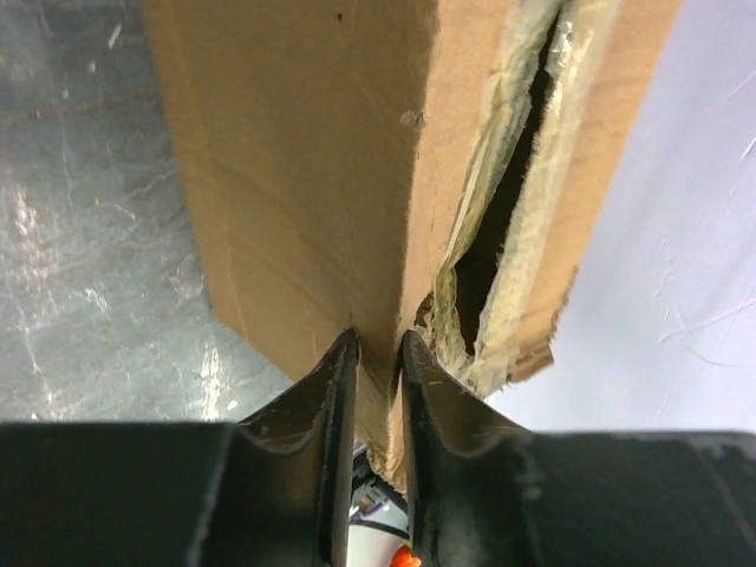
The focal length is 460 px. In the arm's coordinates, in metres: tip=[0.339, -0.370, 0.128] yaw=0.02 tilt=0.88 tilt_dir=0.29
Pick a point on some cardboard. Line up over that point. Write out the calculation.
Cardboard: pixel (347, 132)
Where the gripper would land: (216, 245)
Offset right in the image ≈ -0.010 m (measured parallel to the ground, though from here the point appears right of the landing spot)
Offset up in the image ≈ 0.072 m
Image right, in the arm's axes = (cos(yaw), sin(yaw)) = (cos(0.02), sin(0.02)) = (1.000, 0.020)
Image up, in the arm's axes = (-sin(yaw), cos(yaw)) = (-0.020, 1.000)
Move = offset right * image right + offset up * image up = -0.010 * (1.000, 0.020) + 0.072 * (-0.020, 1.000) = (-0.011, 0.072) m
New position = tip + move = (0.339, -0.370) + (-0.011, 0.072) = (0.328, -0.298) m
Length of the move = sqrt((-0.011)^2 + 0.072^2) = 0.073 m
Already lined up (within 0.02 m)? 0.073 >= 0.02, so no
